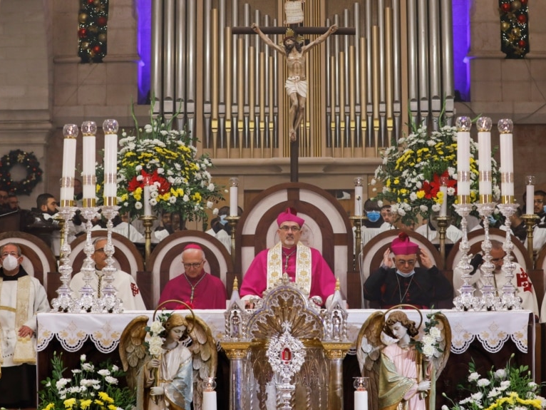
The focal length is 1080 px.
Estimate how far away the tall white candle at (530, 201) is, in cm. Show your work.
Edges: (529, 184), (529, 214)
Real size ≈ 27.7 cm
Size in the image = 214 - 184 = 30 px
Distance from the camera = focal length · real size / size in the image = 1080 · 27.7 / 30 = 997.2 cm
